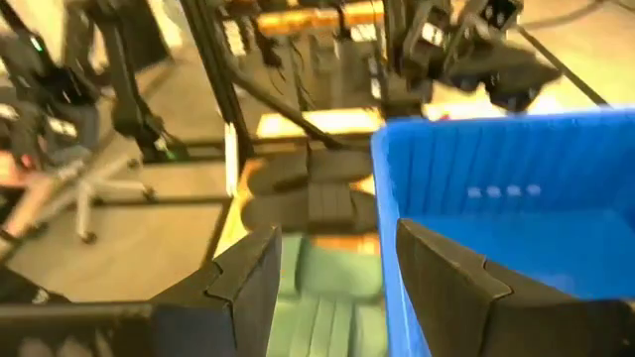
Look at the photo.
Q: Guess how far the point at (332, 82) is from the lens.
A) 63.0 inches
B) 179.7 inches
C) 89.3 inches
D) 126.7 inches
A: C
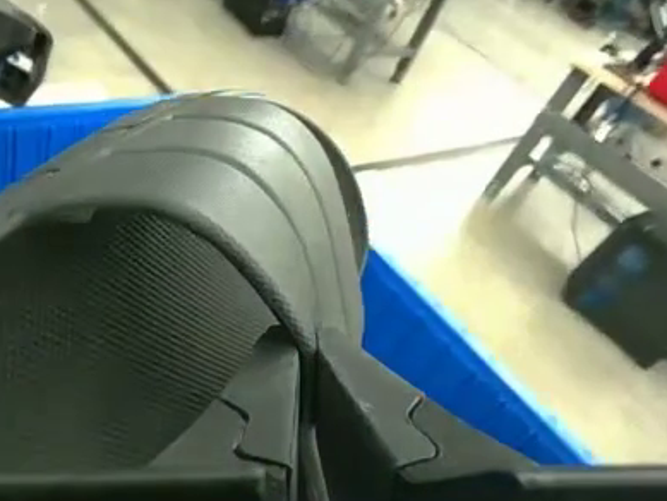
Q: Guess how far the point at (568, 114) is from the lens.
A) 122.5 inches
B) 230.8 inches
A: A
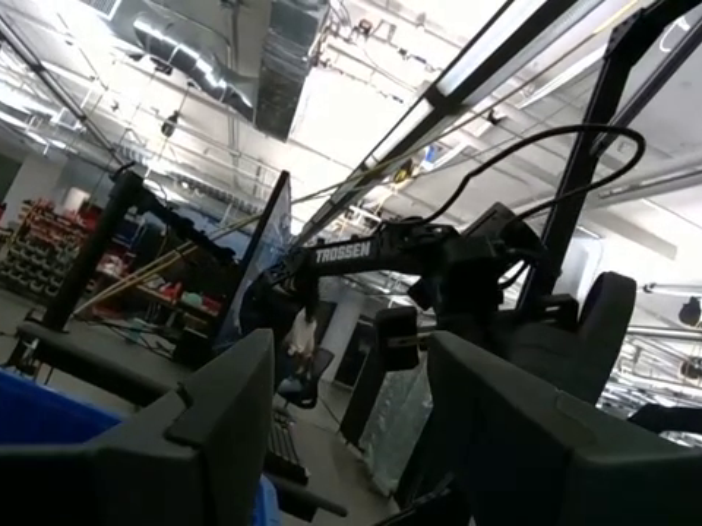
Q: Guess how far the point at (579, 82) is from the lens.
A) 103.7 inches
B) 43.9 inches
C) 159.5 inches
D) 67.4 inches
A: A
